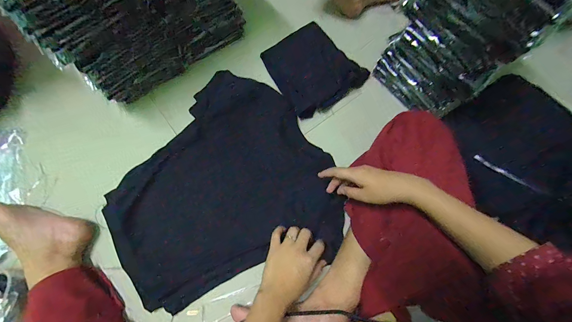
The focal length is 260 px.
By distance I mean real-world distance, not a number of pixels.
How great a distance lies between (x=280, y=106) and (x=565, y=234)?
0.527 meters

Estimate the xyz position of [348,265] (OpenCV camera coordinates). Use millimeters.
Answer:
(107, 178, 447)

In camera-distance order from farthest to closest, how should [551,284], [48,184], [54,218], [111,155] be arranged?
[111,155], [48,184], [54,218], [551,284]

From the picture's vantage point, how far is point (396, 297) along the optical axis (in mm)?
382

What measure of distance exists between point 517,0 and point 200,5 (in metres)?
0.512

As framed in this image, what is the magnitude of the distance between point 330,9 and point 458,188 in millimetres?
519

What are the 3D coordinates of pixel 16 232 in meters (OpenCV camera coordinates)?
(-0.442, 0.117, 0.429)

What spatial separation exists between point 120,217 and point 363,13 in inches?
27.77

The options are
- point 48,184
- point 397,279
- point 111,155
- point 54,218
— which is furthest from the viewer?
point 111,155

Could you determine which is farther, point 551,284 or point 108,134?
point 108,134

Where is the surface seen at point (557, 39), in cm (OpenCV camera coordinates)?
(70.2, -31.3, 67.5)

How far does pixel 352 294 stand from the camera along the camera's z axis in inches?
16.97

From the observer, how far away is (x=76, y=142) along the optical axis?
1.949ft

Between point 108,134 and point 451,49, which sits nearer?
point 451,49

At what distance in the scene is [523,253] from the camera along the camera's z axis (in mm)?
292

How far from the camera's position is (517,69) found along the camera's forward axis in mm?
661

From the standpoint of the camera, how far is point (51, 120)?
581 mm

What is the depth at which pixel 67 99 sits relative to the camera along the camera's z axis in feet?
1.997

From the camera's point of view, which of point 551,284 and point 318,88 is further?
point 318,88

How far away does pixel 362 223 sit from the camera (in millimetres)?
437

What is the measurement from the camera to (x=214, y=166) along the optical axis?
1.842ft

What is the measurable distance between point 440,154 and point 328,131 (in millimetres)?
520

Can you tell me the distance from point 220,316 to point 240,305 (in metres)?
0.045
